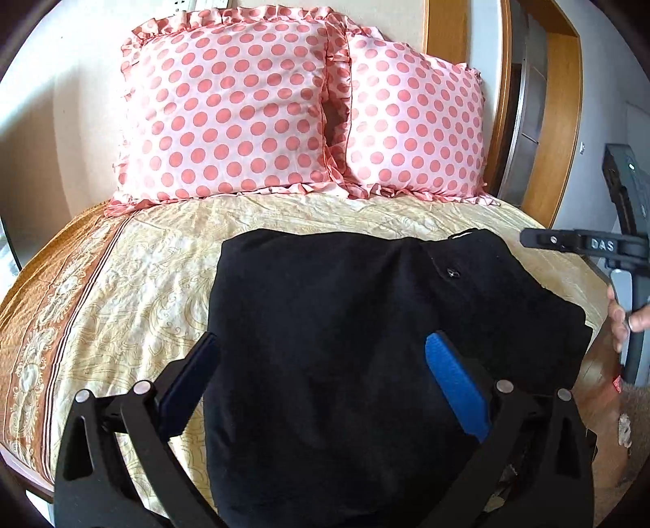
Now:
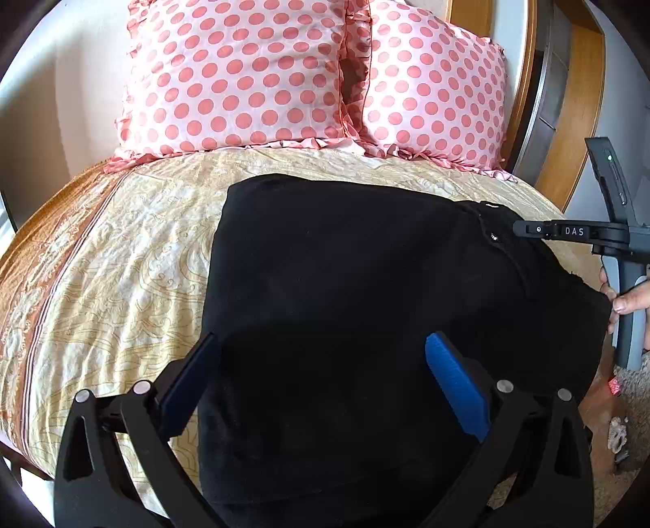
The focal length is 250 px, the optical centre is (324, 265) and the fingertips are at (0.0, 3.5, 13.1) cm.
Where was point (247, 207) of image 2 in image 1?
[239, 262]
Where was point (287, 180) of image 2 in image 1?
[273, 236]
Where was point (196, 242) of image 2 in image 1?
[198, 293]
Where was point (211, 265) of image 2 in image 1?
[210, 312]
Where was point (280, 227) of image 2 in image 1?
[269, 281]
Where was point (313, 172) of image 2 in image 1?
[299, 220]
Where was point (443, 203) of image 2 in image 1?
[411, 245]
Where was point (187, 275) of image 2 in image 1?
[192, 323]
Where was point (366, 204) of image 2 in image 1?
[345, 250]
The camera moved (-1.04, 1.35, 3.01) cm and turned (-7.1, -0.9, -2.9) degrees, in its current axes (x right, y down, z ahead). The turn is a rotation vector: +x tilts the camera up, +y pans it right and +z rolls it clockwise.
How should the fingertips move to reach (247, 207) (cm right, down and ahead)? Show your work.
In image 1: (239, 262)
Lens distortion: too large to triangulate
Depth by eye ~ 17.9 cm
Right of the camera ~ -5.8 cm
Down from the camera ~ -4.4 cm
Offset = (right, down, depth) - fingertips = (-5.8, -4.4, 17.9) - (0.0, 3.5, 13.1) = (-5.8, -7.9, 4.8) cm
Would the fingertips close on that exact spot? no
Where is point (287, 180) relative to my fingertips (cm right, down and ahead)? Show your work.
In image 1: (273, 236)
Lens distortion: too large to triangulate
Depth by eye ~ 20.8 cm
Right of the camera ~ -3.2 cm
Down from the camera ~ -7.4 cm
Offset = (right, down, depth) - fingertips = (-3.2, -7.4, 20.8) - (0.0, 3.5, 13.1) = (-3.2, -10.9, 7.7) cm
Would the fingertips close on that exact spot? no
